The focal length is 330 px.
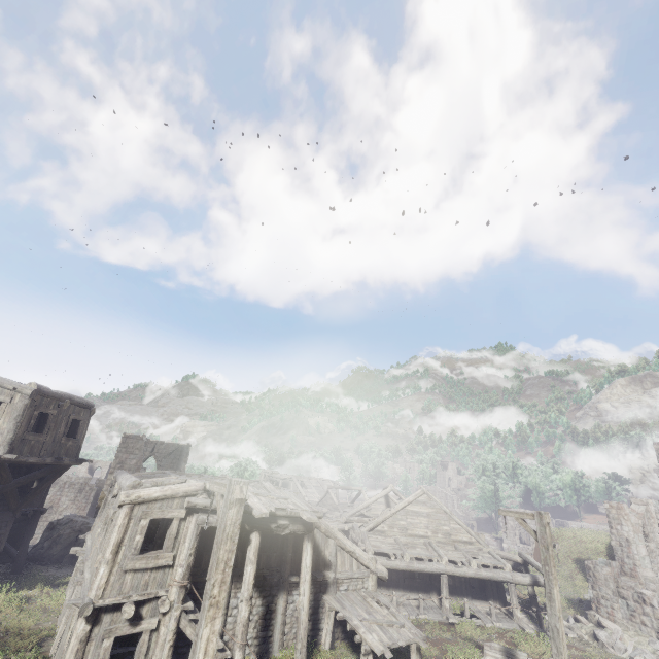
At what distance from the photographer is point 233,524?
5.32m

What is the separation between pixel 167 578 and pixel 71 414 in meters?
11.2

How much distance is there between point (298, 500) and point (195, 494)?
4415 millimetres

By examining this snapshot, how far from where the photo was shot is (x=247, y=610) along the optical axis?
1080 centimetres

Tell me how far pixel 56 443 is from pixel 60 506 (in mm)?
33547

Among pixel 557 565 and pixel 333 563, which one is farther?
pixel 557 565

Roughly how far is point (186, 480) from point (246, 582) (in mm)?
3995

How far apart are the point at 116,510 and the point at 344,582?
10.6 meters

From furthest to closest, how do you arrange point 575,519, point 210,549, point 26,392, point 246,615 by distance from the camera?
1. point 575,519
2. point 26,392
3. point 210,549
4. point 246,615

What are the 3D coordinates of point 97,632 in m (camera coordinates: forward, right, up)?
(8.92, -6.29, -8.21)

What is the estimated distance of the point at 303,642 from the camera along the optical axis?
11438mm

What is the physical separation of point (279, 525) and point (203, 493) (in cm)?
310

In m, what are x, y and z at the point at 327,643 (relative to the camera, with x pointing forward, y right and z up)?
(13.45, -0.06, -12.79)

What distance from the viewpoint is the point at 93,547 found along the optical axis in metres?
12.7

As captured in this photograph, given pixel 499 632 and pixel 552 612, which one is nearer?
pixel 552 612

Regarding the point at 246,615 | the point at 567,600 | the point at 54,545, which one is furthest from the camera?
the point at 567,600

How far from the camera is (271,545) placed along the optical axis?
1392 cm

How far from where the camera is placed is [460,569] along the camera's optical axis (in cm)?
1961

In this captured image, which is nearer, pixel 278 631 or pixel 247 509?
pixel 247 509

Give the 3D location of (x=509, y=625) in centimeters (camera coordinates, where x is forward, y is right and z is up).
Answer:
(1848, 1008, -1661)

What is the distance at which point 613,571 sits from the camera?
19656 mm

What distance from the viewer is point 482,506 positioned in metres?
61.3

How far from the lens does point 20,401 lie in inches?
560
